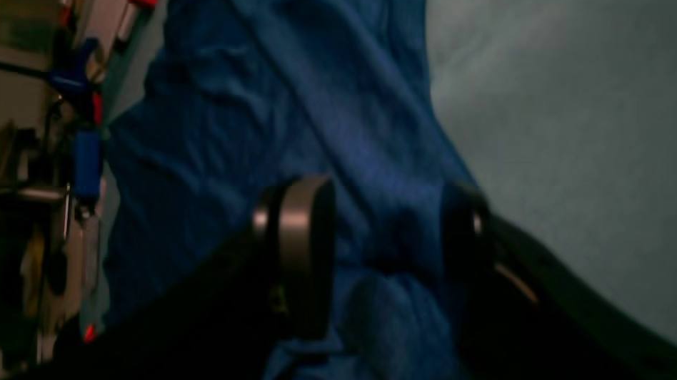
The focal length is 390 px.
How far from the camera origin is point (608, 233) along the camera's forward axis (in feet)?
0.383

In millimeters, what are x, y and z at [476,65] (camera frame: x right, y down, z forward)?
(59, -53, 164)

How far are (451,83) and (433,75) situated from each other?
1.2cm

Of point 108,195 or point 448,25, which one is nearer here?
point 448,25

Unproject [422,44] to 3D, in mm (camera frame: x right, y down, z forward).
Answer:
(41, -69, 188)

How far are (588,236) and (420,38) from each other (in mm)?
120

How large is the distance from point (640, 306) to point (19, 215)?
60.94 inches

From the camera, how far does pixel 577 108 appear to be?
0.130 meters

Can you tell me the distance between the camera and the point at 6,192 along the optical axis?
1.078m

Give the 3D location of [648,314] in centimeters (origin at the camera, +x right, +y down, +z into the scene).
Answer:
(9.3, 3.7, 10.5)

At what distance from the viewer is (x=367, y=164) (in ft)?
0.647

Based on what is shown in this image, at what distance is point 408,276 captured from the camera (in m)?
0.163

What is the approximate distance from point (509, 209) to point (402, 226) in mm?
44

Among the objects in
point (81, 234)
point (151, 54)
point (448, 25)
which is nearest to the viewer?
point (448, 25)

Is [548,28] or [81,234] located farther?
[81,234]

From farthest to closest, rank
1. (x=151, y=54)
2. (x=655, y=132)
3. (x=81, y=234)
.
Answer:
(x=81, y=234)
(x=151, y=54)
(x=655, y=132)

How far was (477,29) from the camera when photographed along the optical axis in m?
0.166

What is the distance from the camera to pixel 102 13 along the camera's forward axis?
0.752 m

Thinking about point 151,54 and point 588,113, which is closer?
point 588,113

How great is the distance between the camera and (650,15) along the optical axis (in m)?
0.116

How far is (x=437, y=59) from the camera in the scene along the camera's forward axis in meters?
0.180

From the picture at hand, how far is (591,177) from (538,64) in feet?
0.158

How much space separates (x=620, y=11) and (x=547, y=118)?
1.58 inches
